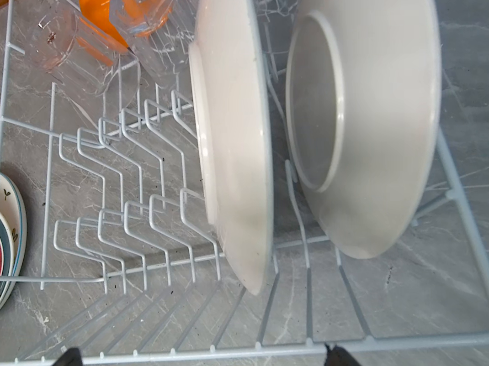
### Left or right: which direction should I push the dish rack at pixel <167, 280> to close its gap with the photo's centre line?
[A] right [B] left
[A]

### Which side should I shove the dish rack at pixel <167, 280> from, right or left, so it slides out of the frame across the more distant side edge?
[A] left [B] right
[A]

